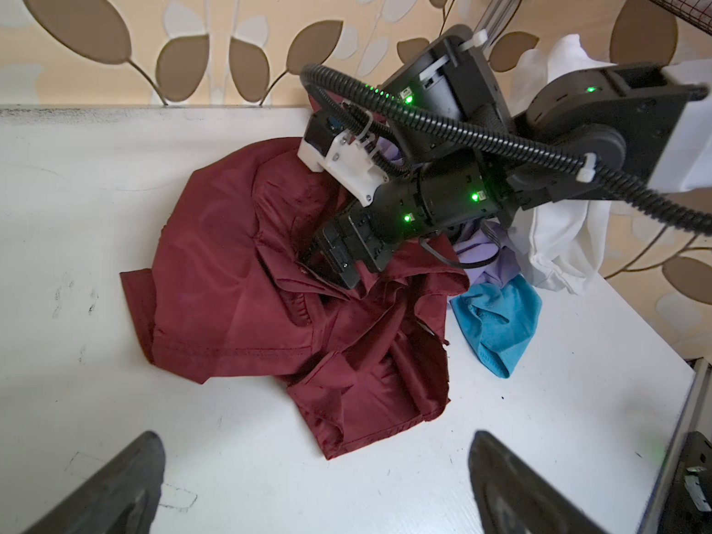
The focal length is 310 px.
Question: how far is the white garment at (x=558, y=233) away from the gripper tips
Answer in inches.
Answer: 14.4 inches

